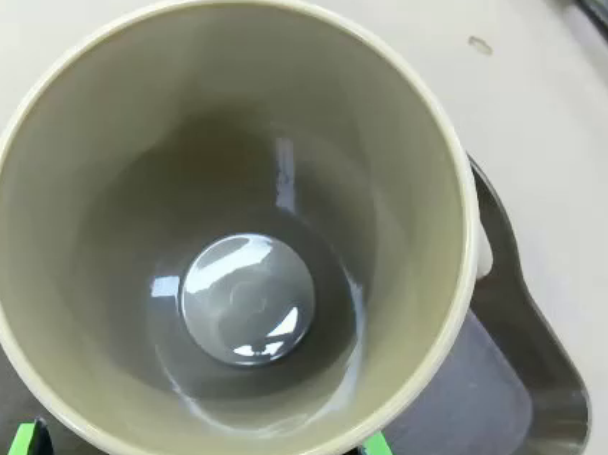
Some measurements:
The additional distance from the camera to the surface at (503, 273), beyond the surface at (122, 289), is 8.7 centimetres.
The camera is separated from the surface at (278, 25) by 9.9 centimetres.
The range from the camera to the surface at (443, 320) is 8.3 centimetres.
